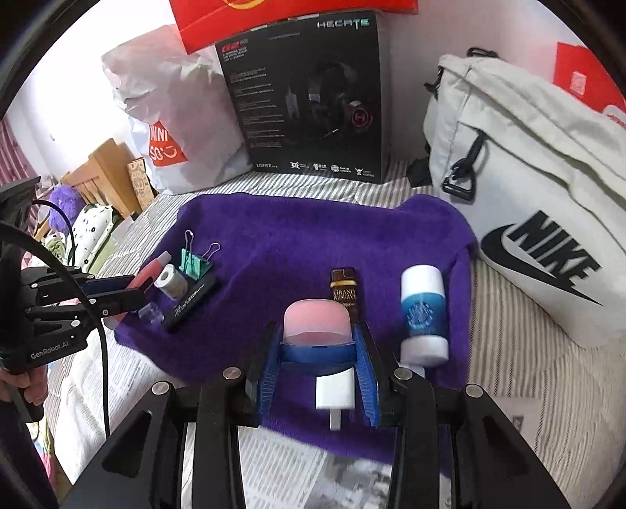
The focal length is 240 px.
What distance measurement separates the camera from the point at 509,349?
0.158m

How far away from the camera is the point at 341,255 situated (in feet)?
0.787

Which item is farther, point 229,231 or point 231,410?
point 229,231

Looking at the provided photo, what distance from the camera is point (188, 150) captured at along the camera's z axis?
0.938ft

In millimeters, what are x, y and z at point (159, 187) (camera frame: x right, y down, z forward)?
(-314, -157, 384)

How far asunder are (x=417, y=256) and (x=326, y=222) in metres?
0.099

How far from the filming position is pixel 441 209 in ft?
0.680

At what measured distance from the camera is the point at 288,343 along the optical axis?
109mm

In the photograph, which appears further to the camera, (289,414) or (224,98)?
(224,98)

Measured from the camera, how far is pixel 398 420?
6.1cm

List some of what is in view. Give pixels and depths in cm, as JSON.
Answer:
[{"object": "white charger plug", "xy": [335, 387], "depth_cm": 14.4}, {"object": "blue-and-white bottle", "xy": [424, 309], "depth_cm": 15.9}, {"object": "brown bar", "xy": [344, 292], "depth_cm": 20.4}, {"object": "black case", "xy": [191, 299], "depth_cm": 22.2}]

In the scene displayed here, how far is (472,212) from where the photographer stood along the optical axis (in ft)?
0.609

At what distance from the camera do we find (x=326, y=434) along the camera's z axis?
12.6 cm

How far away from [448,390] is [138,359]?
28.9 cm

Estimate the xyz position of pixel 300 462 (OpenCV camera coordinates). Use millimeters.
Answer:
(-13, 147, 138)

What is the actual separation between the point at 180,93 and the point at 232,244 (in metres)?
0.226

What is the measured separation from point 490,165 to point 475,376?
17.6cm
